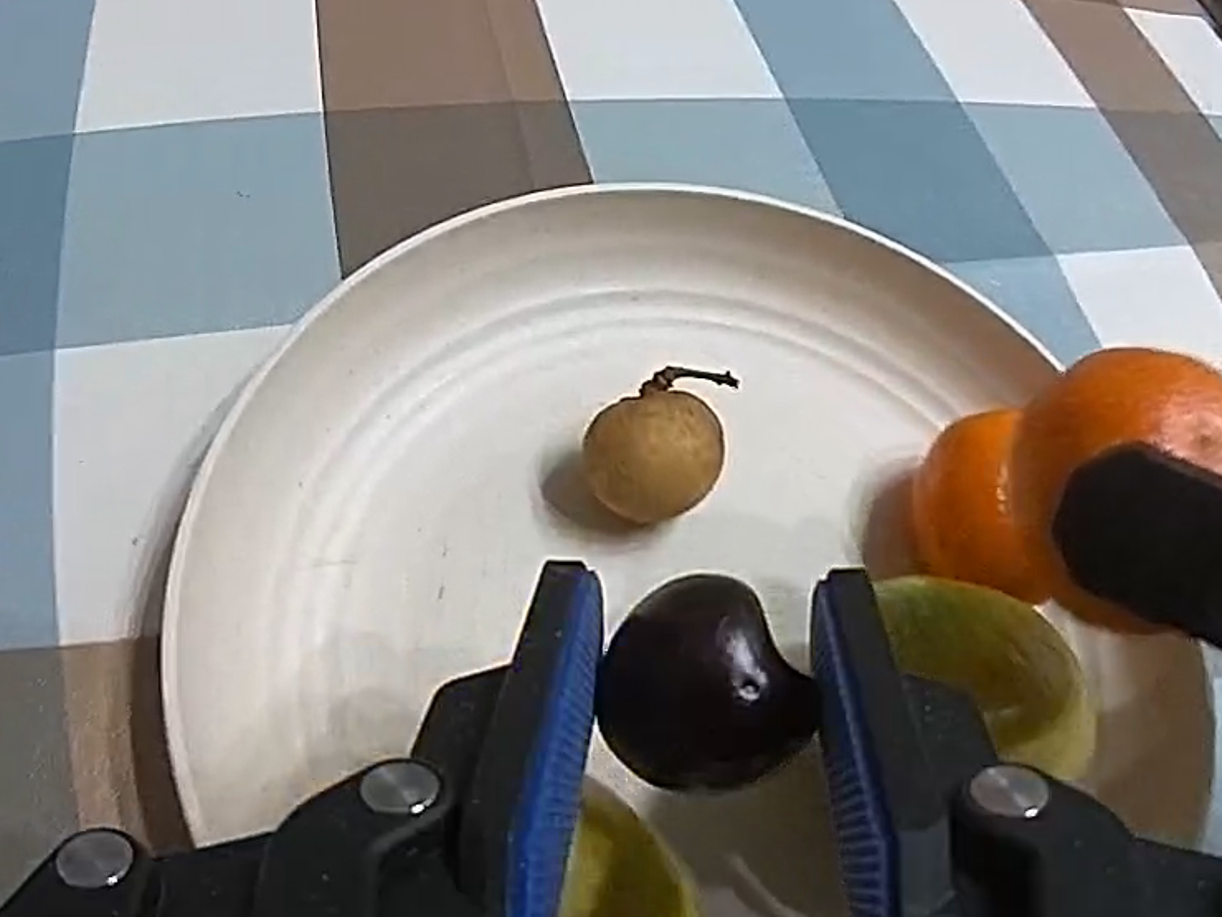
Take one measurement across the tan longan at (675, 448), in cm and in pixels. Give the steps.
Actual size ≈ 3.2 cm
Opposite edges: (585, 433), (725, 457)
Size in pixels = √((725 - 585)² + (457 - 433)²) = 142 px
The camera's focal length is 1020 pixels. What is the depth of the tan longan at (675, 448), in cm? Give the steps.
Depth = focal length × actual size / size in pixels = 1020 × 3.2 / 142 = 23.0 cm
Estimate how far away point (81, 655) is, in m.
0.187
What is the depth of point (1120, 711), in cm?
23.9
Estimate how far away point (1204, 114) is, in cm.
45.8
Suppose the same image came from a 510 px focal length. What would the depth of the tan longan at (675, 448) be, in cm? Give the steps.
Depth = focal length × actual size / size in pixels = 510 × 3.2 / 142 = 11.5 cm
